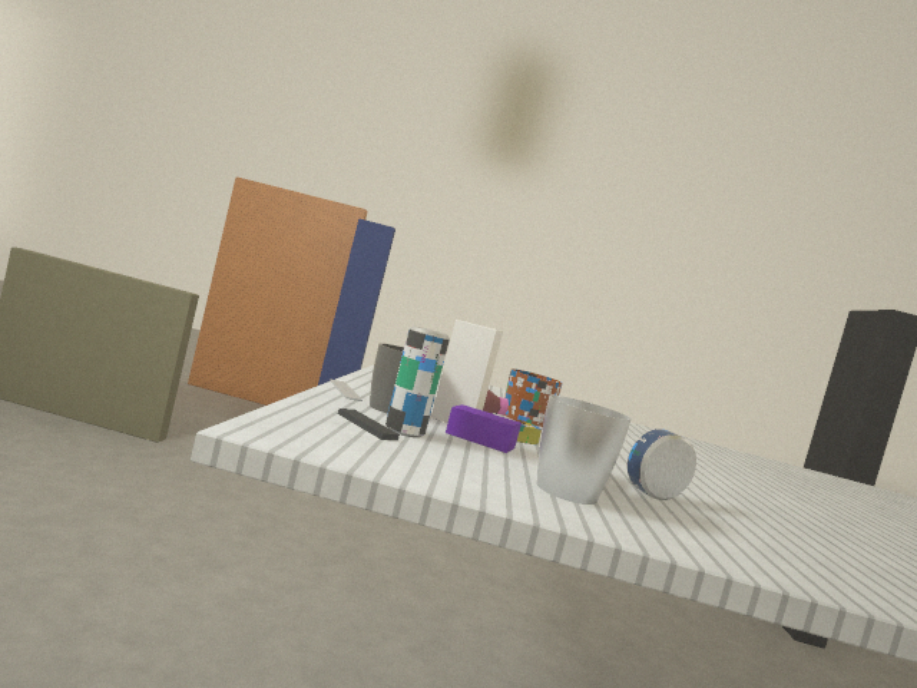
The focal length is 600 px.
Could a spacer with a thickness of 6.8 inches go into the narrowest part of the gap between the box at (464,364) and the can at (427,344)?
No
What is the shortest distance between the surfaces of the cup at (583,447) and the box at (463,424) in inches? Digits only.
3.6
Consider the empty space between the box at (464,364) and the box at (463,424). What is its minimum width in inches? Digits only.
1.0
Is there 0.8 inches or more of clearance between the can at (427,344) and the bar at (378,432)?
No
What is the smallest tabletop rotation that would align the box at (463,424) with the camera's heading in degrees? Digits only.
71
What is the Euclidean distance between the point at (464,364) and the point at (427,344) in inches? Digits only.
6.5
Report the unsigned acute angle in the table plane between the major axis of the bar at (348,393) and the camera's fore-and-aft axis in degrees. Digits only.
24
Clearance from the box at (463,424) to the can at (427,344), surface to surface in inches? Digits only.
1.9
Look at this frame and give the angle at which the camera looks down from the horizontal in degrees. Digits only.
3
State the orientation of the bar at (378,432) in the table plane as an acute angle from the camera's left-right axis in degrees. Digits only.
48
